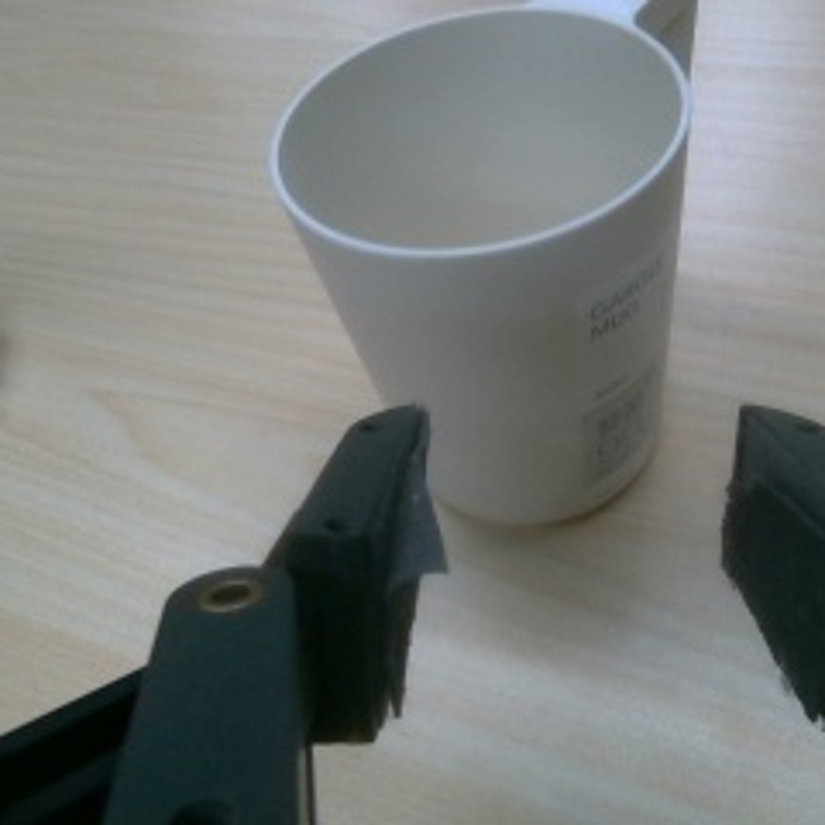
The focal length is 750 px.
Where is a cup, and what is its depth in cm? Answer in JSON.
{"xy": [503, 293], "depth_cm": 12.2}
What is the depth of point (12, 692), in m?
0.184
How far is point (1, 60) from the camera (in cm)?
40.3
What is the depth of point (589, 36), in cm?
14.8
